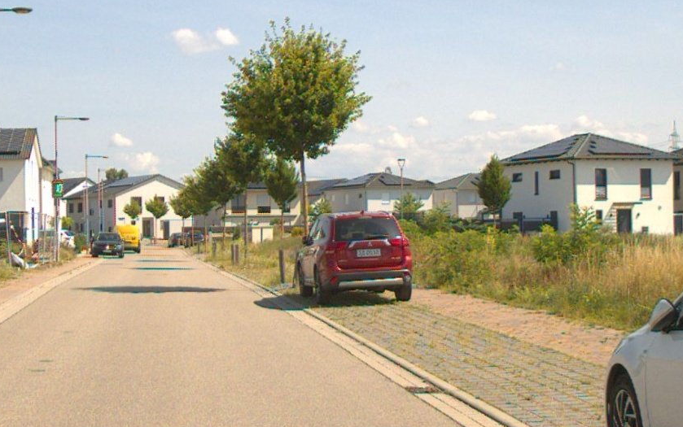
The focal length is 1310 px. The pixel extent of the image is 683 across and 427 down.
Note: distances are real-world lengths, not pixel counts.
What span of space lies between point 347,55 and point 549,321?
43.5 feet

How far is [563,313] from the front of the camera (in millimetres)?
20474

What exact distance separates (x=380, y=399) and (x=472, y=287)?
15041 millimetres

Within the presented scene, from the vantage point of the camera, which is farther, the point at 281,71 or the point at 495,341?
the point at 281,71

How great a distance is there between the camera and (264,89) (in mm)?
30059

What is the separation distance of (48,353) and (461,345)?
16.6 feet

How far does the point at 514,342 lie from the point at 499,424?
6.22m

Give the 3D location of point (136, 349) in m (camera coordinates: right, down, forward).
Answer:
(-2.55, 1.61, 16.20)

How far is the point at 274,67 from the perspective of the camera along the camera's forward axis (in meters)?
31.3

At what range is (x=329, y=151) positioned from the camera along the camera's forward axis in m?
31.6

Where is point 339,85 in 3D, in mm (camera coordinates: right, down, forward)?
(-61, -2836, 30762)

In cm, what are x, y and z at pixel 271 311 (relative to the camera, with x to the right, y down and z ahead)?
(-126, 168, 2354)

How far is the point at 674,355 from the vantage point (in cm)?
758

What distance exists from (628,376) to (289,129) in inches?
886

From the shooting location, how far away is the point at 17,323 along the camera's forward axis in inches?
783

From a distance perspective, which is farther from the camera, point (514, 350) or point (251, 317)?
point (251, 317)

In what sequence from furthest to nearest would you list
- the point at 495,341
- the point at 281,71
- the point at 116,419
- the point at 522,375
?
1. the point at 281,71
2. the point at 495,341
3. the point at 522,375
4. the point at 116,419

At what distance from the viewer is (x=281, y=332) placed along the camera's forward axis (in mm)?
19034

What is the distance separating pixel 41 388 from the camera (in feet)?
40.5

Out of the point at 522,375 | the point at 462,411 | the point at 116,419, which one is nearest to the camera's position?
the point at 116,419

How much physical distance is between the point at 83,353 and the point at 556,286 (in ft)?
32.5

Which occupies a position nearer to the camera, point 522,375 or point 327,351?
point 522,375

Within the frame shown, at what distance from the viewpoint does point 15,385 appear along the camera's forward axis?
40.7ft
